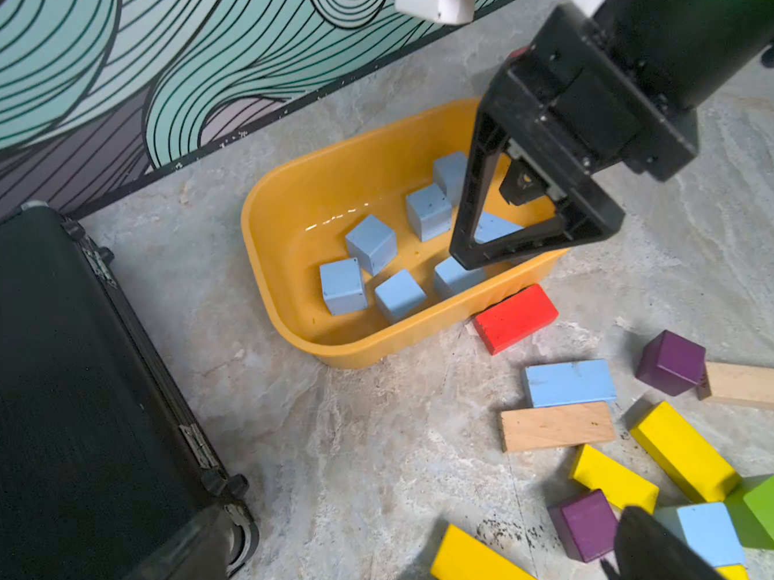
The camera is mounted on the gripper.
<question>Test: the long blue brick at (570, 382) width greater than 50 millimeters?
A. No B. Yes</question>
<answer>A</answer>
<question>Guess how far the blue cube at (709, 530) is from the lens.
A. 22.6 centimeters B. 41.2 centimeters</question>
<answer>A</answer>
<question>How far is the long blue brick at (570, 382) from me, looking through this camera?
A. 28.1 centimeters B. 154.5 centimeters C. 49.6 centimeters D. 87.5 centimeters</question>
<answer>A</answer>
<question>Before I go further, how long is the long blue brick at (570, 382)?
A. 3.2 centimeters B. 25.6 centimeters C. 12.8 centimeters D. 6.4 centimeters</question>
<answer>D</answer>
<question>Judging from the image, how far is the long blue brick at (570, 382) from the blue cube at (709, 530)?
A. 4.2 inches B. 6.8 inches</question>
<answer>A</answer>
